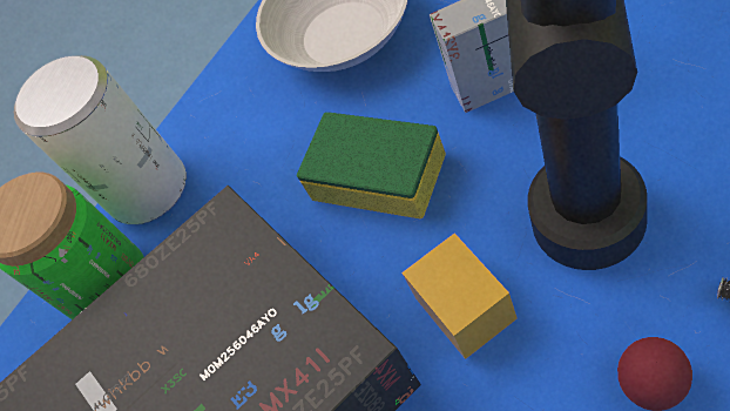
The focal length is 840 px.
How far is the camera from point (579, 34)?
351mm

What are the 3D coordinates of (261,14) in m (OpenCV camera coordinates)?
(-0.082, -0.152, 0.671)

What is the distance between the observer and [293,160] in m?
0.63

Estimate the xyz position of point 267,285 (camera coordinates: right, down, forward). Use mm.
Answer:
(-58, 48, 504)

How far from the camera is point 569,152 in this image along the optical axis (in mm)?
435

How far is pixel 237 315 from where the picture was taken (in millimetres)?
499

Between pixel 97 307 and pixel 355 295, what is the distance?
0.16 m

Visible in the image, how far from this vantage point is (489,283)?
0.49m

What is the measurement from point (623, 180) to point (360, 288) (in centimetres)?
18.3

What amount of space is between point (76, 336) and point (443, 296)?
225 millimetres

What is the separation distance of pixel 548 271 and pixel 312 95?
0.794 ft

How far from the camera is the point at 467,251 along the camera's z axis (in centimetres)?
50.6

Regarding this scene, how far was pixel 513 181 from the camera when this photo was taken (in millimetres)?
567

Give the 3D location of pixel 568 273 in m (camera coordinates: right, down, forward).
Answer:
(0.128, 0.042, 0.521)

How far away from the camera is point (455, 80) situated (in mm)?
576

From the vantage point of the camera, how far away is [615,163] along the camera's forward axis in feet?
1.50
